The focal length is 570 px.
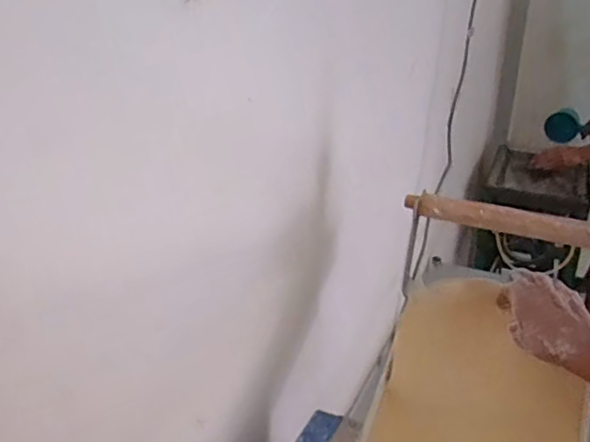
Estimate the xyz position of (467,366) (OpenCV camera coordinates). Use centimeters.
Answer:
(20.2, 17.0, 66.0)

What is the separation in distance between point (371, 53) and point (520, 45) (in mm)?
1683

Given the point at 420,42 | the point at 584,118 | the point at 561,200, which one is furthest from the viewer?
the point at 584,118

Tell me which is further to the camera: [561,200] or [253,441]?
[561,200]

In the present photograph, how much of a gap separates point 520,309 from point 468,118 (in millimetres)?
1464

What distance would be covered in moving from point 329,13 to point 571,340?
84.1 cm

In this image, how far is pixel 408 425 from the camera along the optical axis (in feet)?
2.098

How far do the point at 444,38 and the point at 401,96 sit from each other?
0.147 meters

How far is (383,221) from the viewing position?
1.149m

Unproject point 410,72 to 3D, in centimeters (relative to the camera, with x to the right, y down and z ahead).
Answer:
(24.0, -31.0, 115.5)

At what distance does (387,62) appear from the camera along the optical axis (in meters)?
1.158

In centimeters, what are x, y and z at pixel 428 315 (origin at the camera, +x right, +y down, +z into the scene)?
(16.2, 11.4, 68.4)

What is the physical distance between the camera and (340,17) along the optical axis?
1144mm

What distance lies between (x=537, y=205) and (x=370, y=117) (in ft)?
3.137

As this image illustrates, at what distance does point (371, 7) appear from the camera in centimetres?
111.8

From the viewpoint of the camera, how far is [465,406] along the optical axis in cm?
64.6

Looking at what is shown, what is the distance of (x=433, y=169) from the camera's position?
3.872ft

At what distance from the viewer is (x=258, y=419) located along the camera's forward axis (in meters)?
0.694

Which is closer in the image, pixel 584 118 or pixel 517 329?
pixel 517 329

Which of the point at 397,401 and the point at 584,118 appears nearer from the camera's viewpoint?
the point at 397,401

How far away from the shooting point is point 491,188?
2005 mm

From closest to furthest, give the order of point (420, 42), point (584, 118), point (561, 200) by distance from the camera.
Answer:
1. point (420, 42)
2. point (561, 200)
3. point (584, 118)

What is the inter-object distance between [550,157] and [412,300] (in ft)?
4.751
